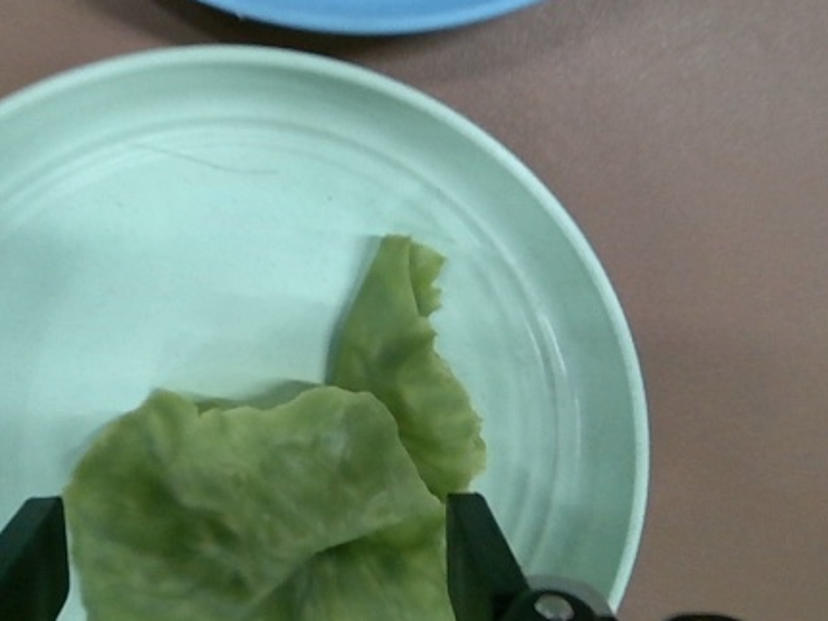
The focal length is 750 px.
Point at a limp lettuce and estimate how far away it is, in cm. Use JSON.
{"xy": [256, 546], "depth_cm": 18.8}
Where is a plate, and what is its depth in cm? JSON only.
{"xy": [162, 218], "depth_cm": 19.6}
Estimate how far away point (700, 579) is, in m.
0.227
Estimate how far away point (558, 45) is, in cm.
20.2
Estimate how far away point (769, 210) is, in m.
0.212
